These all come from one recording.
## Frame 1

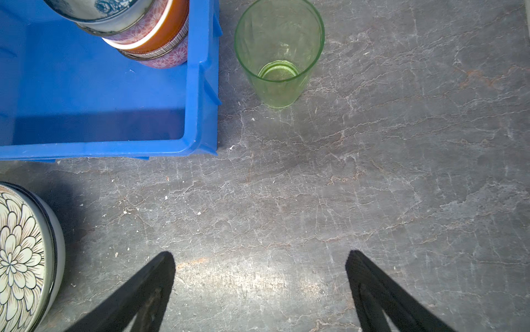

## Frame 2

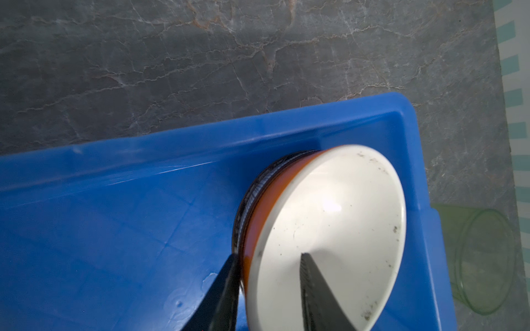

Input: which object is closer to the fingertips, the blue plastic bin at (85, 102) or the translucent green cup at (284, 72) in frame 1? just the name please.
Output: the translucent green cup
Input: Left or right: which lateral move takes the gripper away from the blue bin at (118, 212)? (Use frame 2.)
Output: right
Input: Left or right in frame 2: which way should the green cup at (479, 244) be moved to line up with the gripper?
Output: left
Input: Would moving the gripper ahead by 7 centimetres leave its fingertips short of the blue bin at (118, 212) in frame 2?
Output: no
